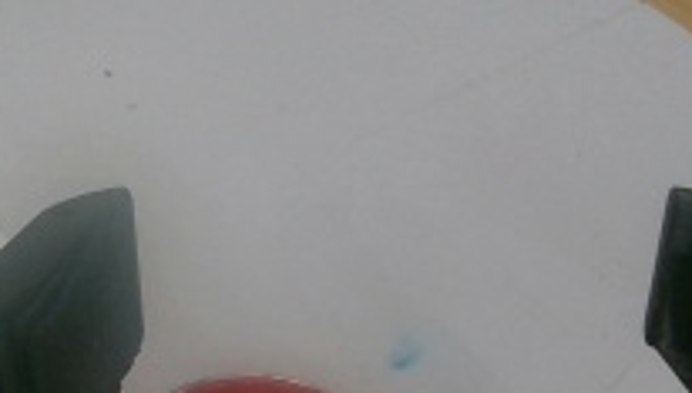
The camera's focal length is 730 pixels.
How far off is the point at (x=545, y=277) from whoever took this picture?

24.7 centimeters.

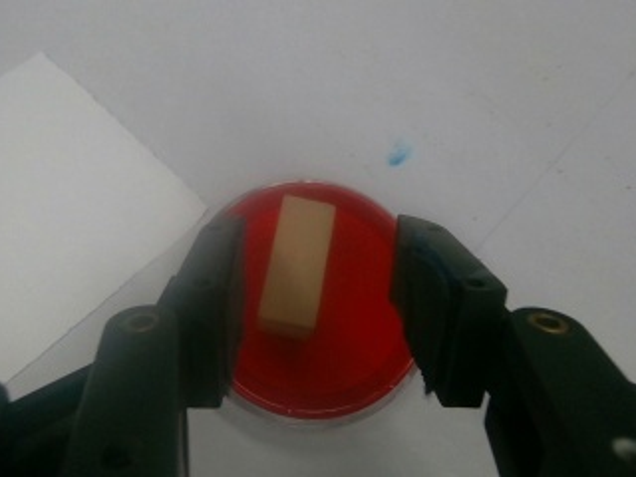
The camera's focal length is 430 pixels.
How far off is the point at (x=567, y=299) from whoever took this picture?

16.5 centimeters.

